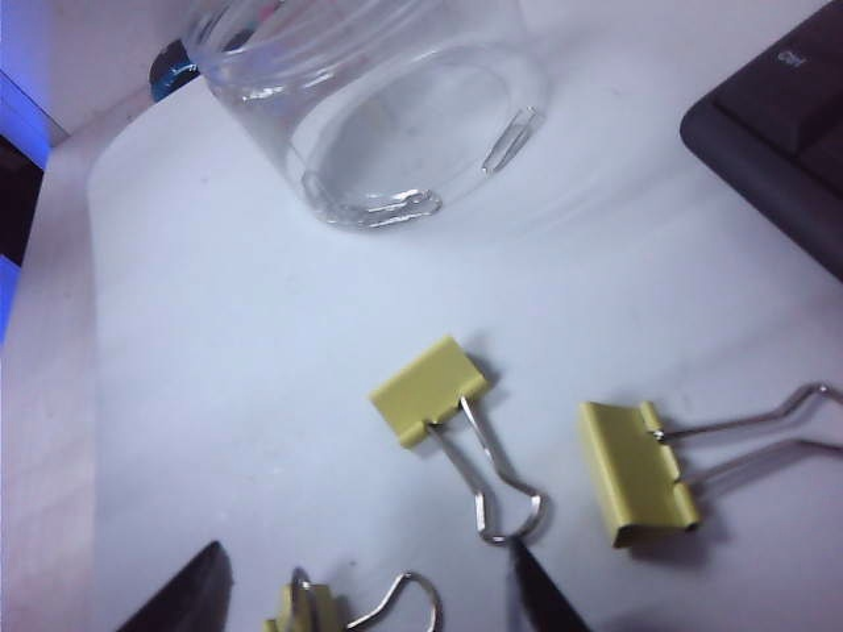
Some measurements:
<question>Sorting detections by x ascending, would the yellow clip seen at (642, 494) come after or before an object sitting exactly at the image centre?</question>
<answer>after</answer>
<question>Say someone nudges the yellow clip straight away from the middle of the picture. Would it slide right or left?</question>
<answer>right</answer>
